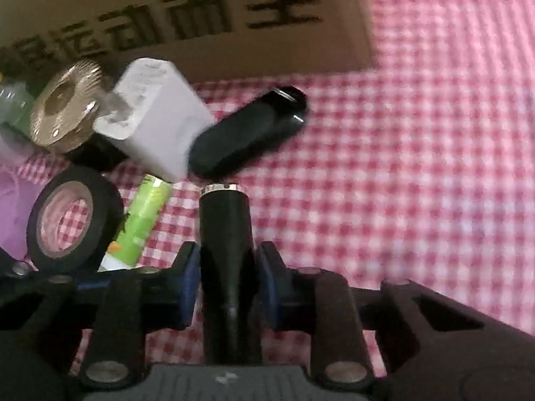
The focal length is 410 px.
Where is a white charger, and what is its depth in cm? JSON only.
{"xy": [167, 115], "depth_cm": 18.9}
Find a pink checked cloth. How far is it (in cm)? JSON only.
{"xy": [487, 167], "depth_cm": 15.0}
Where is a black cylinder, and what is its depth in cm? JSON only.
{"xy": [225, 209], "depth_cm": 14.7}
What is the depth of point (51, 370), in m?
0.054
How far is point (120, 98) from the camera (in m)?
0.185
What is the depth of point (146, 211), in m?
0.199
